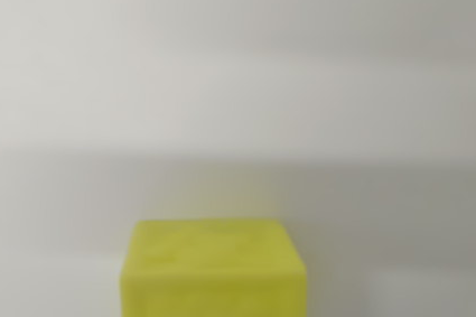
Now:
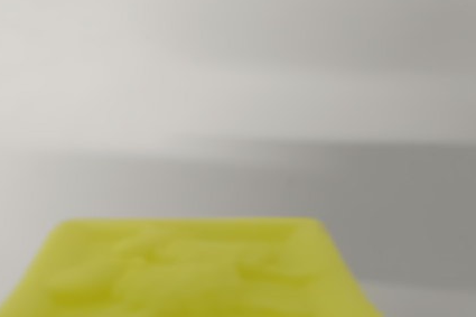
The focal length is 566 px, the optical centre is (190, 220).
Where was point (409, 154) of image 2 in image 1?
[439, 229]
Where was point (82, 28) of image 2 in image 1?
[91, 106]
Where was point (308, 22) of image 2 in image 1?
[331, 97]
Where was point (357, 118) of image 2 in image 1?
[384, 193]
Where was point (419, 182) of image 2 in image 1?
[449, 257]
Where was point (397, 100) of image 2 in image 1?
[425, 175]
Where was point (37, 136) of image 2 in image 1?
[45, 216]
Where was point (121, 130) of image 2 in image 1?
[134, 209]
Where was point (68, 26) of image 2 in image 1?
[77, 104]
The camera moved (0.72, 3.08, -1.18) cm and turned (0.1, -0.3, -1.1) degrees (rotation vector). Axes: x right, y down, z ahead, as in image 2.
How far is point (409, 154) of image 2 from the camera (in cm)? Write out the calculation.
Match in image 1: (439, 229)
Lens distortion: small
Without the rotation = (439, 229) rotated by (-0.1, 0.3, 1.1) degrees = (442, 235)
Parallax in y = 235 - 154 = 81 px
Pixels from centre = 235 - 220 = 15 px
Depth = (focal length · move down - pixels from centre · move ahead) / parallax = (566 · 3.08 - 15 · (-1.18)) / 81 = (1743.28 - (-17.7)) / 81 = 1760.98 / 81 = 21.7 cm
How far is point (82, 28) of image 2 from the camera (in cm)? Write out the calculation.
Match in image 1: (91, 106)
Lens distortion: small
Without the rotation = (91, 106) rotated by (-0.1, 0.3, 1.1) degrees = (96, 105)
Parallax in y = 105 - 28 = 77 px
Pixels from centre = 105 - 220 = -115 px
Depth = (focal length · move down - pixels from centre · move ahead) / parallax = (566 · 3.08 - (-115) · (-1.18)) / 77 = (1743.28 - 135.7) / 77 = 1607.58 / 77 = 20.9 cm
